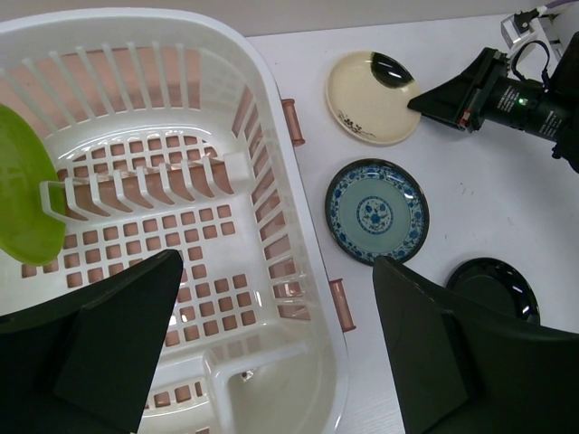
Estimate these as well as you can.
| depth to the lime green plate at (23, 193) | 33.1 centimeters |
| depth reading for the rack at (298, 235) | 29.7 centimeters |
| the lime green plate offset left or right of the jaws | left 24.6 centimeters |
| the rack left-right offset from the fingertips | right 1.3 centimeters |
